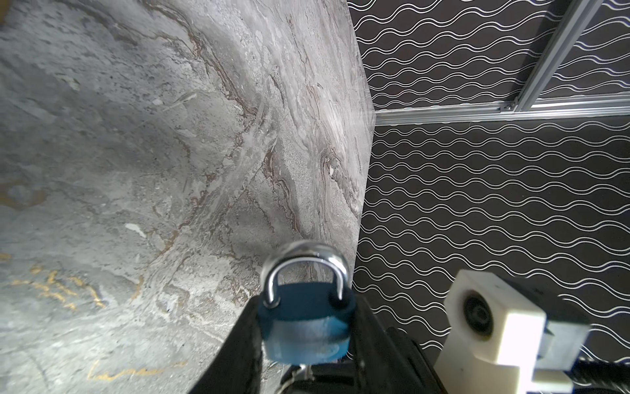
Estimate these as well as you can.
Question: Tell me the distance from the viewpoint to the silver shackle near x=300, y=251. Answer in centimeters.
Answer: 7.2 cm

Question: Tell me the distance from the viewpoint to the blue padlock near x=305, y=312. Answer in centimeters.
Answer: 8.0 cm

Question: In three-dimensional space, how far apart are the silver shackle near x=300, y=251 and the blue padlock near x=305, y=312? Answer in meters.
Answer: 0.025 m

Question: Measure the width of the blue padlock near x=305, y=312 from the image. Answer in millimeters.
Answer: 36 mm

